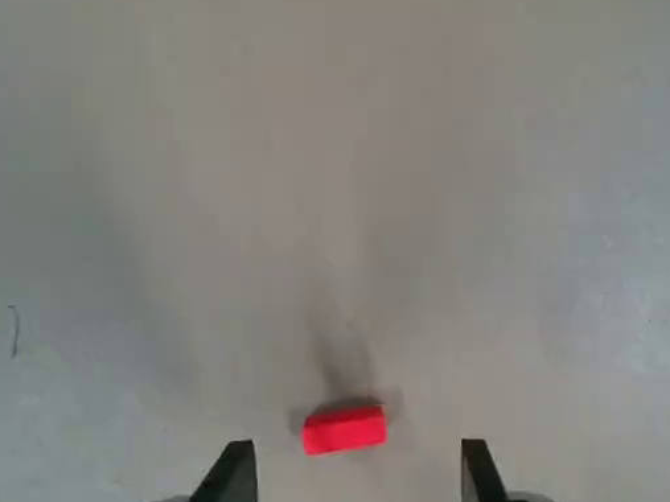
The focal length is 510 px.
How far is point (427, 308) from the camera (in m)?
0.200
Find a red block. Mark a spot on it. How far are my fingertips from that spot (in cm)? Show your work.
Where the fingertips would meet: at (362, 459), depth ≈ 15.6 cm
Red block: at (354, 428), depth ≈ 19.3 cm
Forward = object depth - fingertip depth = 19.3 - 15.6 = 3.7 cm
Right of the fingertips ≈ -0.5 cm
Down from the fingertips ≈ 0.2 cm
Straight-line distance = √(forward² + right² + down²) = √(3.7² + (-0.5)² + 0.2²) = 3.7 cm
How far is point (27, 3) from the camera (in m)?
0.182
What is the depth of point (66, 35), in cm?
18.4
